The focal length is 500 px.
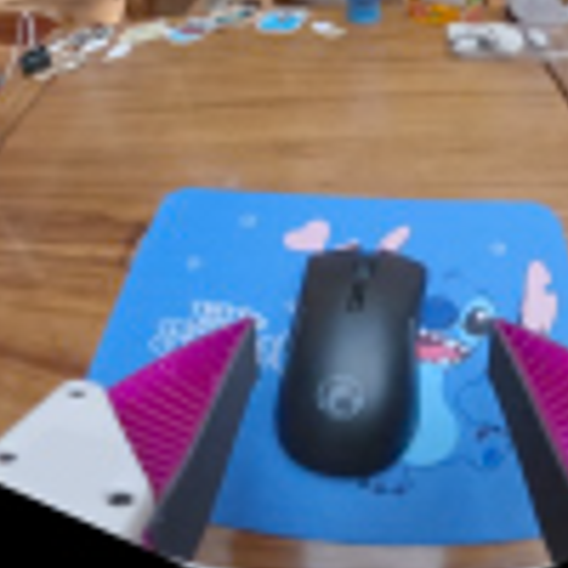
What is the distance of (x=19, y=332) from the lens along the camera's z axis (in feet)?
0.90

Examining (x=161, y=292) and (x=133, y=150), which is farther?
(x=133, y=150)

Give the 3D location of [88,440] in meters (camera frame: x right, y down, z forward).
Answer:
(-0.042, 0.036, 0.097)

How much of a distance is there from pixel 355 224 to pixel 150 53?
33.2cm

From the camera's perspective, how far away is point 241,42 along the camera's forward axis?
0.47 metres

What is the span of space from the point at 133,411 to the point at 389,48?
42.8cm

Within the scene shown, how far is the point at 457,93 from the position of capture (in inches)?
14.65

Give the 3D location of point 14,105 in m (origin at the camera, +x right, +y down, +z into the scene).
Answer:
(-0.292, -0.161, 0.443)

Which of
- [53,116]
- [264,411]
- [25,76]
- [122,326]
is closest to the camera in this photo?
[264,411]

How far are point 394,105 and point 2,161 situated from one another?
350 millimetres

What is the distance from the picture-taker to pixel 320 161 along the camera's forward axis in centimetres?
33.8

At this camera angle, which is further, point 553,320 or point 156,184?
point 156,184

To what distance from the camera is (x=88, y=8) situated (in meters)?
1.47

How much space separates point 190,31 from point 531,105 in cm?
37.2

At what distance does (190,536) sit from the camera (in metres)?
0.10

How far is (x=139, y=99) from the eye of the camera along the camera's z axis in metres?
0.42

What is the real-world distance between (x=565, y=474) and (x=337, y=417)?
0.11m

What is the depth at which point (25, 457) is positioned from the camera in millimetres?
87

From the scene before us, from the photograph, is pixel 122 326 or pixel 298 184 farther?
pixel 298 184

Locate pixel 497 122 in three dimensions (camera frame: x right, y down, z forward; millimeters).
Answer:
(163, -120, 342)

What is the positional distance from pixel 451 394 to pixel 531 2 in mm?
434

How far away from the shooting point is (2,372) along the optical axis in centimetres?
25.6

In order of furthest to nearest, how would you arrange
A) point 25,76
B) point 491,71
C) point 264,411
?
1. point 25,76
2. point 491,71
3. point 264,411
